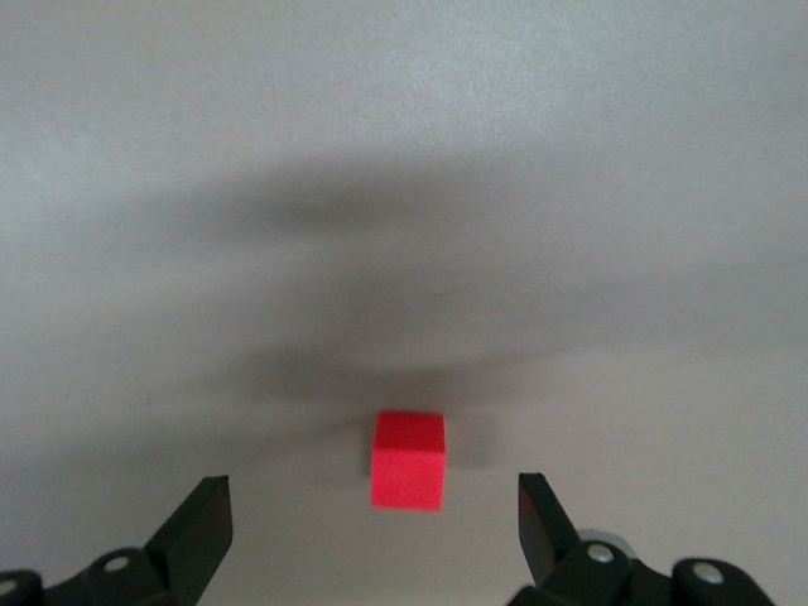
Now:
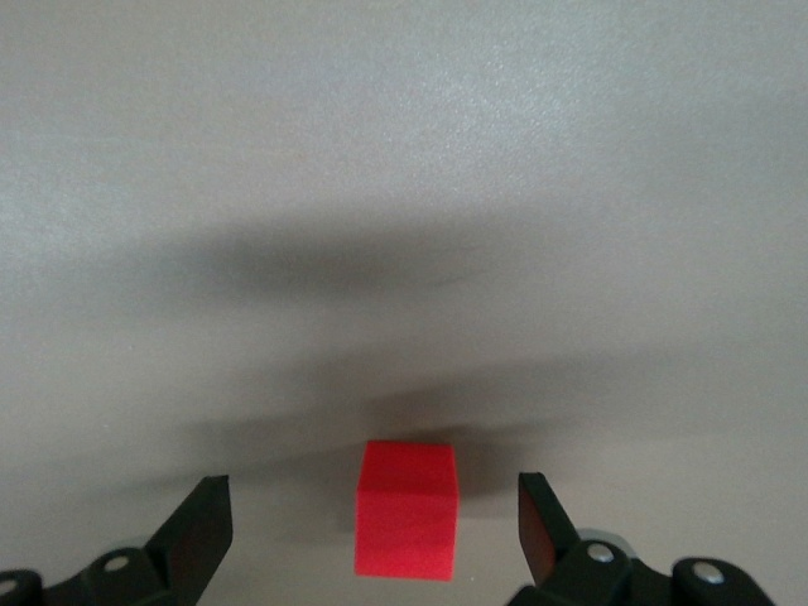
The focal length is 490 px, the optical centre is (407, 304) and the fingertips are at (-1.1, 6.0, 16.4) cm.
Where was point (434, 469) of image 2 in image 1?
[431, 432]
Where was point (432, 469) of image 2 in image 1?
[429, 432]
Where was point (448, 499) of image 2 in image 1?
[440, 454]
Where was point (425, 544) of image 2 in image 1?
[423, 487]
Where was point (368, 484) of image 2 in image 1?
[380, 444]
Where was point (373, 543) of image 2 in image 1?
[384, 487]
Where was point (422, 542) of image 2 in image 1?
[421, 486]
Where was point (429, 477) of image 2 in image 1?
[427, 439]
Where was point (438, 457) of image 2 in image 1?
[434, 423]
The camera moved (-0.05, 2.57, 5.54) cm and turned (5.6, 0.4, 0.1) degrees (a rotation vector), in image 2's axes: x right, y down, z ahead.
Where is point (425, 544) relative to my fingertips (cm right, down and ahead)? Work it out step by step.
Same point in image 1: (423, 487)
Lens distortion: small
With the camera's turn undone = (423, 487) rotated by (-5.6, -0.4, -0.1) degrees = (421, 544)
Parallax in x = 421 - 425 = -4 px, too small to triangulate
Depth ≈ 16.7 cm
Right of the camera = (x - centre x) × depth / focal length = (425 - 407) × 16.7 / 490 = 0.6 cm
Down from the camera = (y - centre y) × depth / focal length = (544 - 304) × 16.7 / 490 = 8.2 cm
From the fingertips = (right, down, depth) - fingertips = (0.6, 8.2, 16.7) - (-1.1, 6.0, 16.4) = (1.7, 2.2, 0.3) cm
Would closing now pinch that exact spot? no
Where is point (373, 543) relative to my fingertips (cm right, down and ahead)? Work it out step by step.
Same point in image 1: (384, 487)
Lens distortion: small
With the camera's turn undone = (384, 487) rotated by (-5.6, -0.4, -0.1) degrees = (380, 544)
Parallax in x = 380 - 373 = 7 px, too small to triangulate
Depth ≈ 16.8 cm
Right of the camera = (x - centre x) × depth / focal length = (373 - 407) × 16.8 / 490 = -1.2 cm
Down from the camera = (y - centre y) × depth / focal length = (543 - 304) × 16.8 / 490 = 8.2 cm
From the fingertips = (right, down, depth) - fingertips = (-1.2, 8.2, 16.8) - (-1.1, 6.0, 16.4) = (-0.1, 2.2, 0.4) cm
Would closing now pinch that exact spot? no
